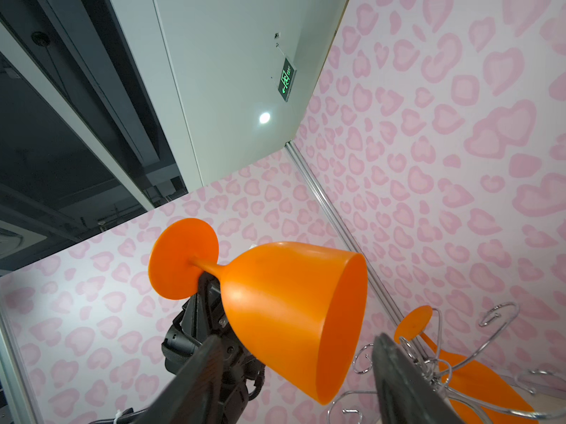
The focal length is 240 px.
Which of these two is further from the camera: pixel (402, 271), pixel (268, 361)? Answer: The more distant is pixel (402, 271).
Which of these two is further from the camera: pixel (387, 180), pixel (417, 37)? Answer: The more distant is pixel (387, 180).
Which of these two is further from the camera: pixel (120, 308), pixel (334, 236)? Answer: The more distant is pixel (334, 236).
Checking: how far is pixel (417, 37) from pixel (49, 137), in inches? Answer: That's roughly 132.7 inches.
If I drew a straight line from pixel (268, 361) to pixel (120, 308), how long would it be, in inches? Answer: Estimated: 31.9 inches.
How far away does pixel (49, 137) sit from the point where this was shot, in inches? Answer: About 100.0 inches.
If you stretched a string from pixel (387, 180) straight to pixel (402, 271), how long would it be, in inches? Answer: 12.1 inches
